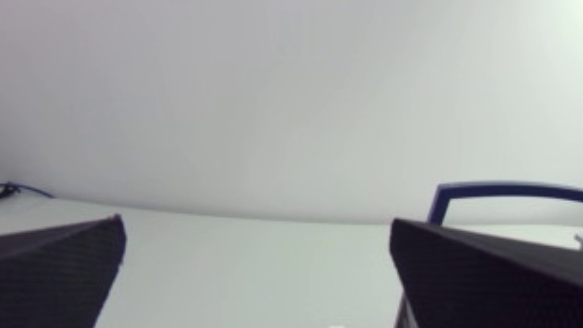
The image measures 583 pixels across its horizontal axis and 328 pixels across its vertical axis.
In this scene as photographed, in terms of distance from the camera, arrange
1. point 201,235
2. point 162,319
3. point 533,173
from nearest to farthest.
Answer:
1. point 162,319
2. point 201,235
3. point 533,173

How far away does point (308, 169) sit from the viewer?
32.49 inches

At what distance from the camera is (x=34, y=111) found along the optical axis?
0.72 metres

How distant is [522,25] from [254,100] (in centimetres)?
62.7

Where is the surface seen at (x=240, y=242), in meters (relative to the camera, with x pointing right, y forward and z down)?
(-0.082, 0.694, 0.131)

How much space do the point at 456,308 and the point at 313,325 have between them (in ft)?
1.39

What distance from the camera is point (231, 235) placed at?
0.73 m

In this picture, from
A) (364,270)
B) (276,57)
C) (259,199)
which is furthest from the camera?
(259,199)

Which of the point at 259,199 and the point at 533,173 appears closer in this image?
the point at 259,199

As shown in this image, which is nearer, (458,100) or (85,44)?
(85,44)

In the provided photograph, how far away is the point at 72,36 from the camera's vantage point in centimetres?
69.9

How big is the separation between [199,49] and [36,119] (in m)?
0.35

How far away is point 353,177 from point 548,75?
541 millimetres

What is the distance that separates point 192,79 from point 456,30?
543 mm

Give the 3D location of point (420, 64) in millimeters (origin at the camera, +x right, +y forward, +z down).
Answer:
(262, 810, -195)

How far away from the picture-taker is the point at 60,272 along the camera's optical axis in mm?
76

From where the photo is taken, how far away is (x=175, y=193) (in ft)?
2.62

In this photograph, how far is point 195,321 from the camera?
1.481 ft

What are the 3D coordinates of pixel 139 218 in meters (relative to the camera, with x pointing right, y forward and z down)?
(-0.273, 0.734, 0.102)

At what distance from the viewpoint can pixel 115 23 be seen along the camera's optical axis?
27.80 inches

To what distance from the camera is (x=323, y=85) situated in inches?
31.14

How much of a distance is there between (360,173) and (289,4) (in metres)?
0.36

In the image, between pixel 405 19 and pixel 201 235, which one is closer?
pixel 201 235
